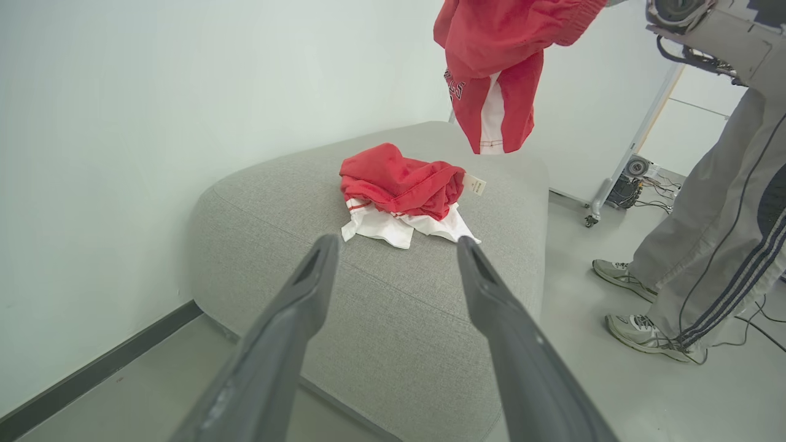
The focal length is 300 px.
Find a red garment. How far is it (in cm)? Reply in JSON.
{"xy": [410, 186], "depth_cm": 37.1}
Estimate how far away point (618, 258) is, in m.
1.291
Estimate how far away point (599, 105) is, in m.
1.435
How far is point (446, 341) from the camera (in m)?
0.343
